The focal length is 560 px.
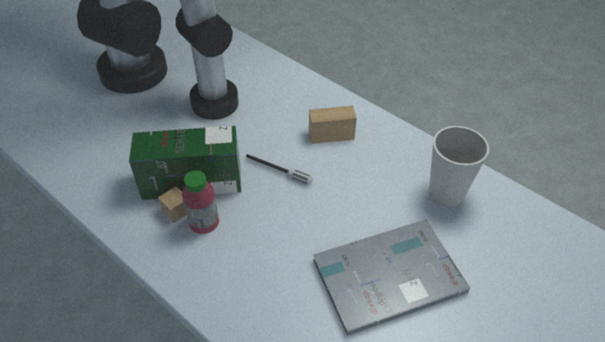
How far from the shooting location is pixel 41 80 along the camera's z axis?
1085mm

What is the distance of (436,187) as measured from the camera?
33.77 inches

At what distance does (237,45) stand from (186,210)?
1.557 ft

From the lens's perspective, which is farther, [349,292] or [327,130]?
[327,130]

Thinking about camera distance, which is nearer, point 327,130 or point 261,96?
point 327,130

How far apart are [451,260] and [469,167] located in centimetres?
13.5

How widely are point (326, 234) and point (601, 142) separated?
1428 millimetres

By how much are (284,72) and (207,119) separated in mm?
195

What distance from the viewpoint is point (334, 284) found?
77.2cm

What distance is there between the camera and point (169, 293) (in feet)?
2.551

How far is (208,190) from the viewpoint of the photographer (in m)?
0.798

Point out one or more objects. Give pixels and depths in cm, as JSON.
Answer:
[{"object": "block", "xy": [173, 204], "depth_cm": 84.1}, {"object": "bottle", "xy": [200, 203], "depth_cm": 79.3}, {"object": "box", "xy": [183, 155], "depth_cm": 82.7}]

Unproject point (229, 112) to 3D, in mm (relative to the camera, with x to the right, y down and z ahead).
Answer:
(-132, -105, 1011)

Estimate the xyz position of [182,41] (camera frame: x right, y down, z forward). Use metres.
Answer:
(-0.251, -0.271, 1.172)

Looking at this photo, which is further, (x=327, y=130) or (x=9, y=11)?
(x=9, y=11)

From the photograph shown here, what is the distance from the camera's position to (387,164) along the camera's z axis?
37.08 inches

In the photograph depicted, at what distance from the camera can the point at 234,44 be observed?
3.826 feet

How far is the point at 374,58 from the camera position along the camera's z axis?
2.187 m
